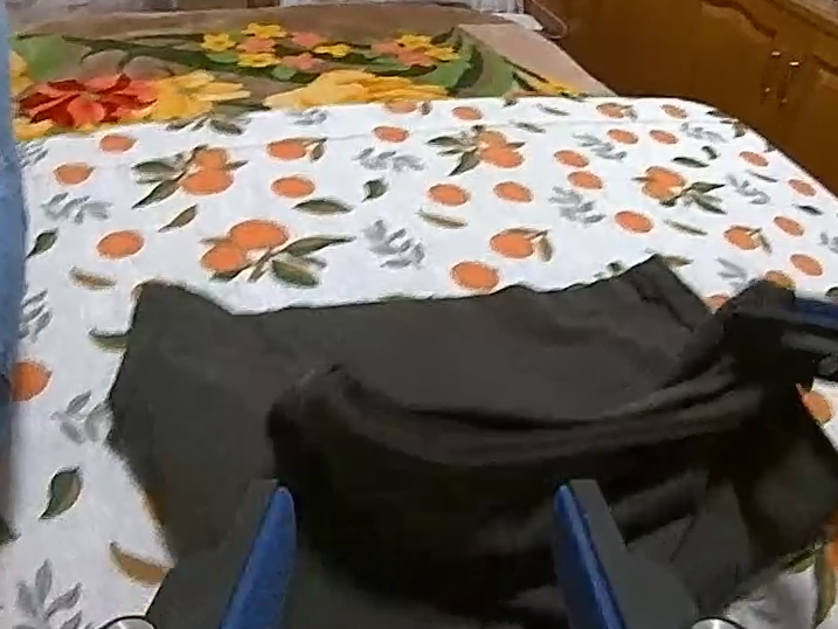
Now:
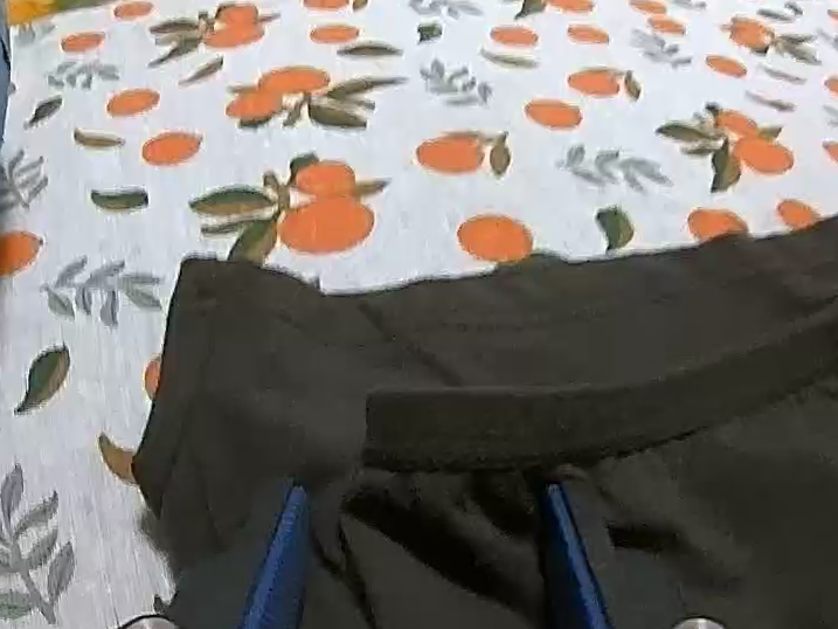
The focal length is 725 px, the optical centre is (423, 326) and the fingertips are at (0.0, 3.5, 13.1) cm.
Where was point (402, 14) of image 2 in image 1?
[353, 168]
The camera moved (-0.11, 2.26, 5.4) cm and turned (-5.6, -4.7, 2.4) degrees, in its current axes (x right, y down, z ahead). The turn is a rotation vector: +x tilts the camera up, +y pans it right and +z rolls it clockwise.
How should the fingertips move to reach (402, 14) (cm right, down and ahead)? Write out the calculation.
Match in image 1: (353, 168)
Lens distortion: too large to triangulate
Estimated depth ≈ 29.8 cm
Right of the camera ≈ -0.9 cm
Down from the camera ≈ -13.7 cm
Offset = (right, down, depth) - fingertips = (-0.9, -13.7, 29.8) - (0.0, 3.5, 13.1) = (-0.9, -17.2, 16.7) cm
If I closed now, would that point be between the fingertips? no
